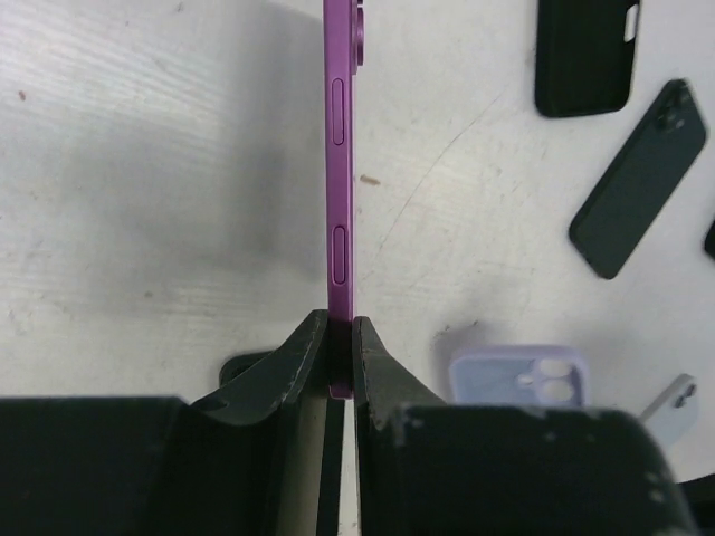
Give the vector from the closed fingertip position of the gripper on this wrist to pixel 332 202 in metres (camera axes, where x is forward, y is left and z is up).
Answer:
(-0.015, 0.002, 0.039)

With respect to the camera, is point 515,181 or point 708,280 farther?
point 708,280

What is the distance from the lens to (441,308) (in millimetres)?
282

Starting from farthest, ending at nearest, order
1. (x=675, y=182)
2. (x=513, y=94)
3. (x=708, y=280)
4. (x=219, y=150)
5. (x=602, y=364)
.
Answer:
(x=708, y=280), (x=602, y=364), (x=675, y=182), (x=513, y=94), (x=219, y=150)

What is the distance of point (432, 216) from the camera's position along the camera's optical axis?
26.1 centimetres

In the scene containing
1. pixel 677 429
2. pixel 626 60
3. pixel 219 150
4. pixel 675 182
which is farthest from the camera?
pixel 677 429

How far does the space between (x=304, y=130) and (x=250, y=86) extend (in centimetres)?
3.1

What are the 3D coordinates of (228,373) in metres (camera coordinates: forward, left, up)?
(0.228, 0.066, -0.052)

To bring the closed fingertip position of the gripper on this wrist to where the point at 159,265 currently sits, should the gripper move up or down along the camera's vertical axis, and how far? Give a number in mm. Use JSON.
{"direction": "up", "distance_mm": 21}

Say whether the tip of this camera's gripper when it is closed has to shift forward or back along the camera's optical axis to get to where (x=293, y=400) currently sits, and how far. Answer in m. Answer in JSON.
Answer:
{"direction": "back", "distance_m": 0.071}

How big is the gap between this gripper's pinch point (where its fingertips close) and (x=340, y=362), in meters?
0.014

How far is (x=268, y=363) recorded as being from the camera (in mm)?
98

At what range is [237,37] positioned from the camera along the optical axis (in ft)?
0.626

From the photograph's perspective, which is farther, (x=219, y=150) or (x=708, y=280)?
(x=708, y=280)

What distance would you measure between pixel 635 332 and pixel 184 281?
0.380m

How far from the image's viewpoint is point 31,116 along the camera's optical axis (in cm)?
16.7

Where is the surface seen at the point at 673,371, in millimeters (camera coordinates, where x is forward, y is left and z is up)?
(438, -320, -99)

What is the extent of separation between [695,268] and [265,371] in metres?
0.460

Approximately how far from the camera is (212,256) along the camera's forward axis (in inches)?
8.32

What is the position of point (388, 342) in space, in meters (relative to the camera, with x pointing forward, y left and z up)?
(0.271, -0.020, -0.043)

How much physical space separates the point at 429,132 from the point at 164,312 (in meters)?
0.168

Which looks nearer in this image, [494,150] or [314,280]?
[314,280]

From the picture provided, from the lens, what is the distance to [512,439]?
0.032m

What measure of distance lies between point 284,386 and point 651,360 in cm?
44.7

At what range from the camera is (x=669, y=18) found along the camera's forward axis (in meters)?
0.303

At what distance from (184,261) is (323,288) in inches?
2.89

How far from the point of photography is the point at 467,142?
0.257 metres
